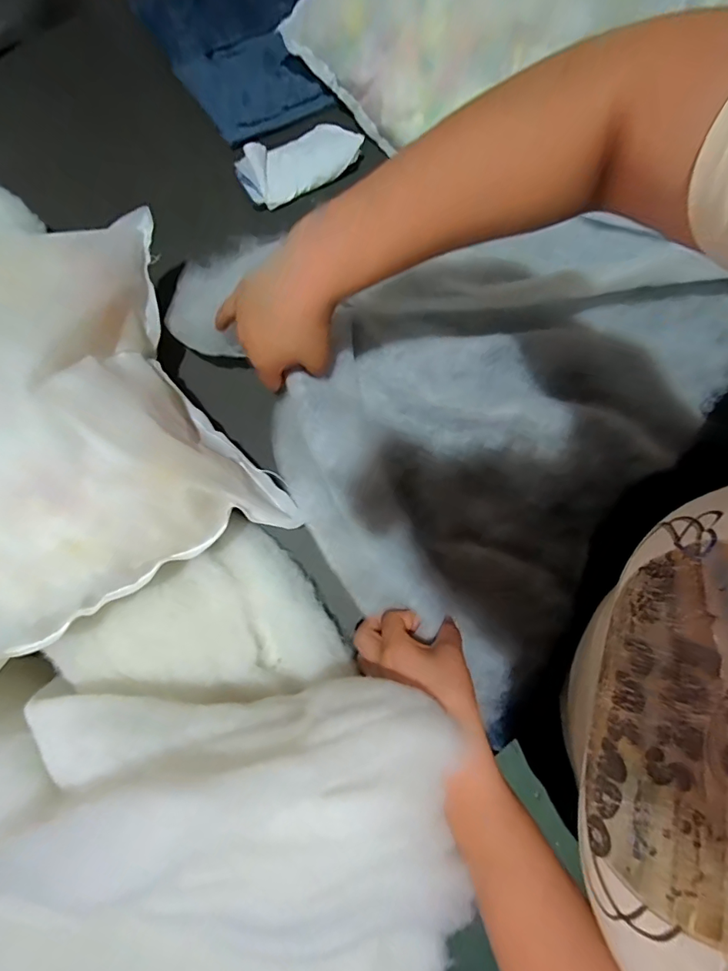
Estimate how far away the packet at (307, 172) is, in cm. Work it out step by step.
Edge pixels: (245, 192), (363, 135)
True size ≈ 18.1 cm
Size in the image = sqrt((363 - 245)^2 + (192 - 135)^2) = 131 px
Focal length ≈ 460 px
Depth = focal length * true size / size in the image = 460 * 18.1 / 131 = 63.6 cm
